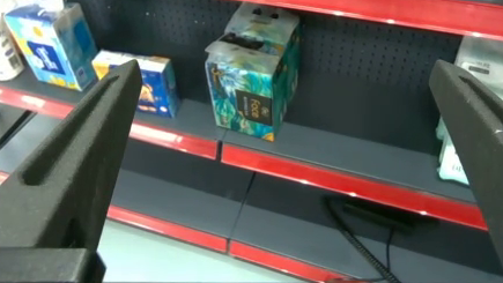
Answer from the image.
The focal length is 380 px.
As far as I can tell, the tissue pack at pixel <50, 34> is 75 centimeters from the camera.
The tissue pack at pixel <50, 34> is approximately 15 centimeters in width.
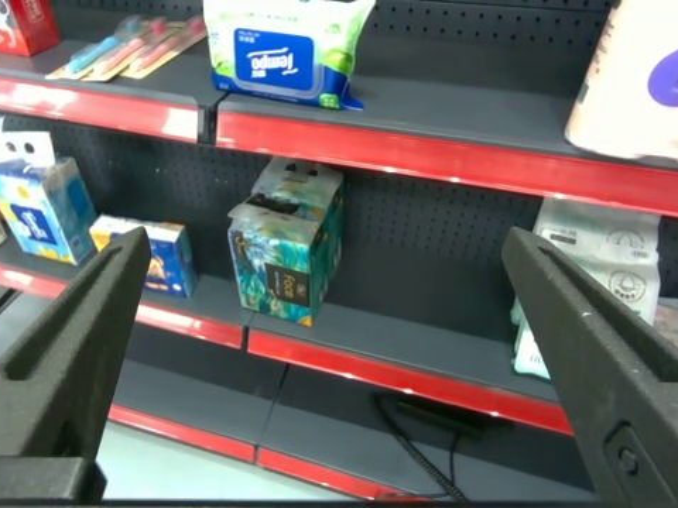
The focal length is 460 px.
As far as I can tell, the tissue pack at pixel <38, 192> is 74 centimeters from the camera.
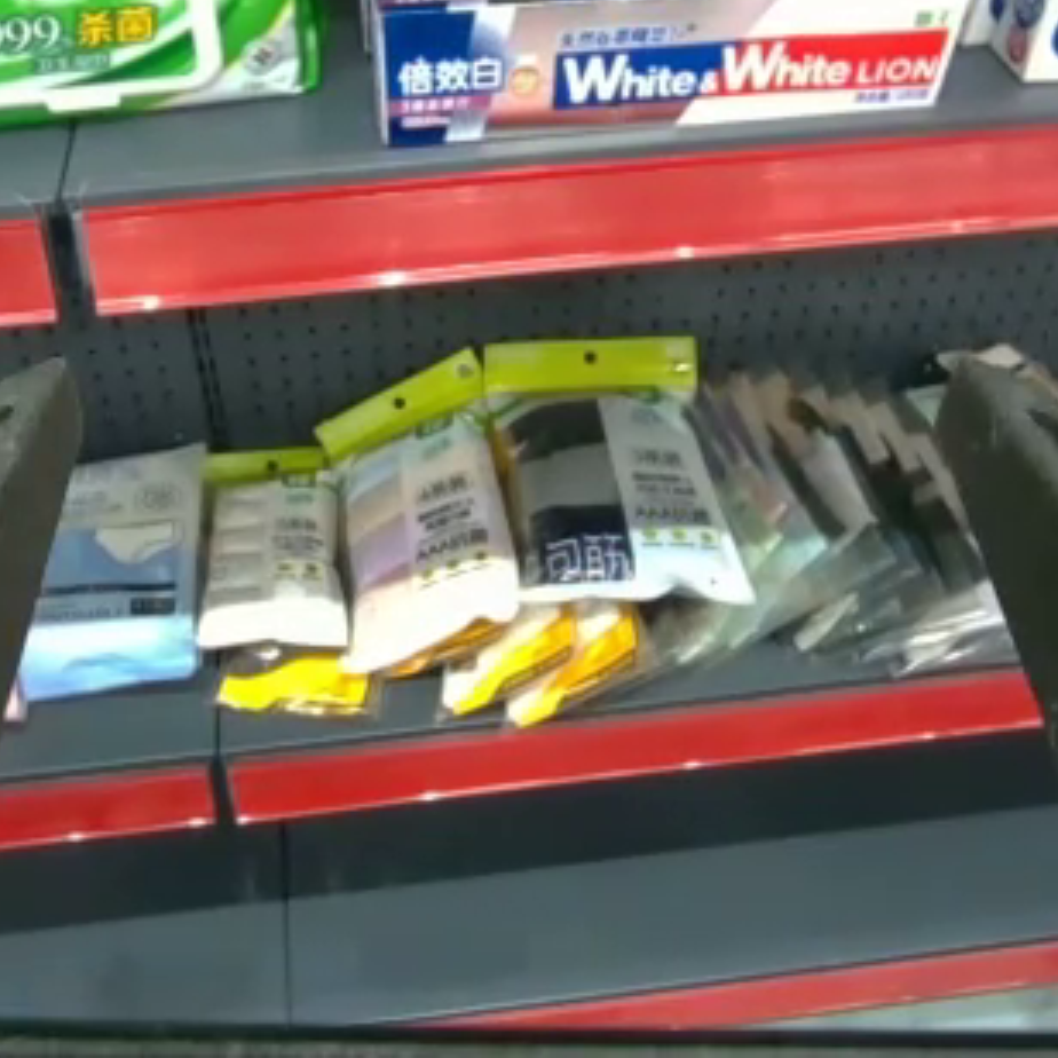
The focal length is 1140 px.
As far as I can tell, the white pack at pixel <269, 554> is 77 centimeters from the camera.
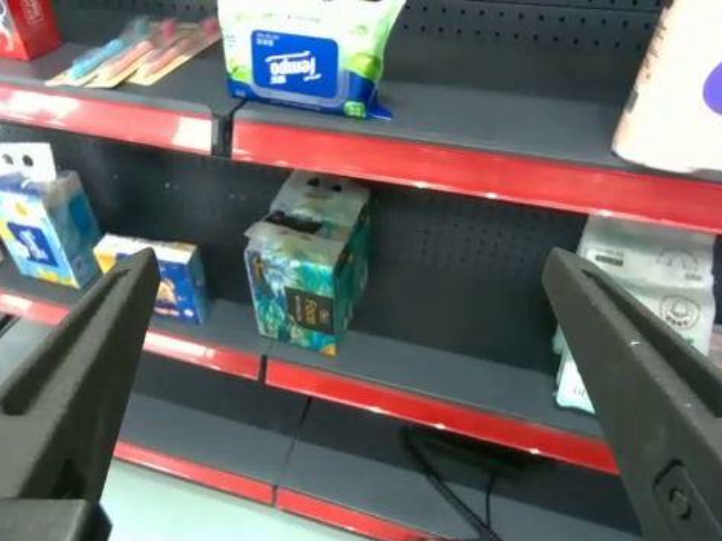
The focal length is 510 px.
As far as I can tell, the tissue pack at pixel <42, 216> is 75 centimeters from the camera.
